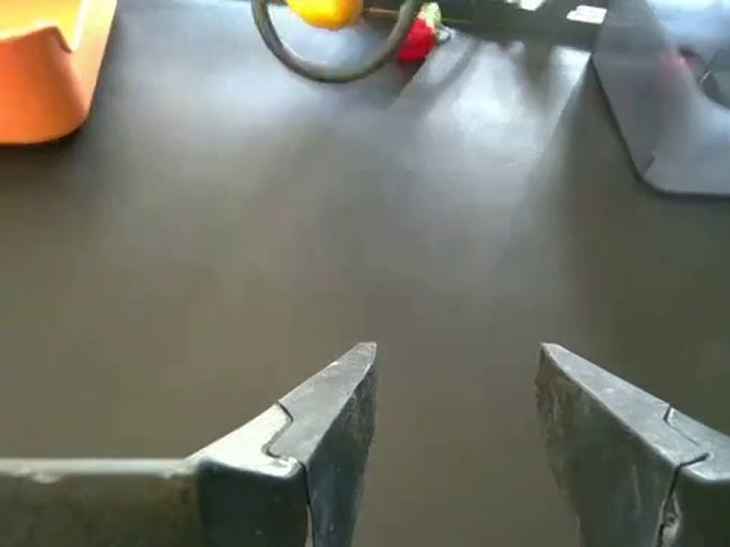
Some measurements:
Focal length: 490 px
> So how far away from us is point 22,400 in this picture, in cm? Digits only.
24.8
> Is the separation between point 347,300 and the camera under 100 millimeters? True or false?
False.
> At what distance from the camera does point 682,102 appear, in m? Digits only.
0.299
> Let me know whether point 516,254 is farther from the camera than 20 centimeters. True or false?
True.
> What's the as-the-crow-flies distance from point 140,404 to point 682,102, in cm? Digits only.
36.3
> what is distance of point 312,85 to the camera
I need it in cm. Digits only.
38.3
